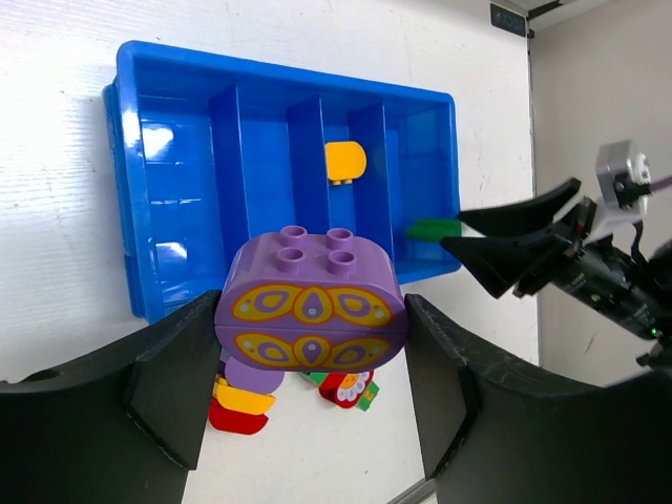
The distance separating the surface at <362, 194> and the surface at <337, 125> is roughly 8.2 centimeters.
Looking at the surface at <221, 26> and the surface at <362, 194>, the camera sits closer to the surface at <221, 26>.
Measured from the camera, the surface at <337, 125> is 45.9 centimeters away.
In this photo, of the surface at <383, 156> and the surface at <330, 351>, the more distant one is the surface at <383, 156>.
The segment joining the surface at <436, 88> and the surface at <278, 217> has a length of 31.6 centimeters.
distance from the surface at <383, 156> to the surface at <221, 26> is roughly 20.0 centimeters
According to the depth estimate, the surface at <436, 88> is 57.0 centimeters from the camera.
